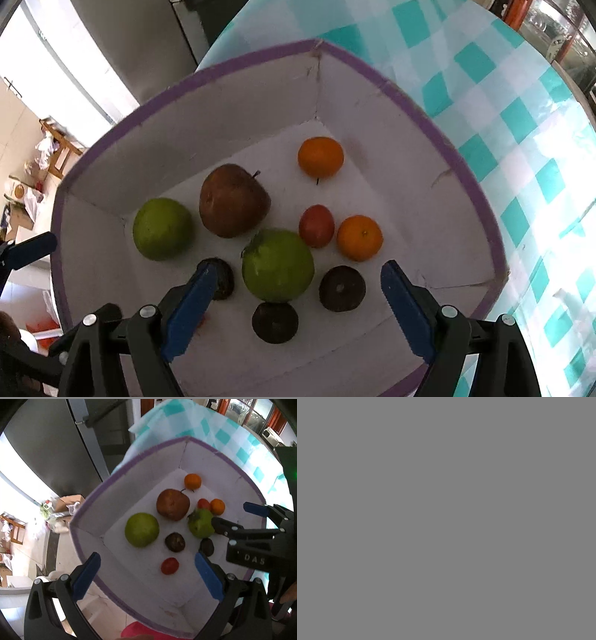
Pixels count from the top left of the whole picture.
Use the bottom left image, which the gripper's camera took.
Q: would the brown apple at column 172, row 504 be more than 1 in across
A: Yep.
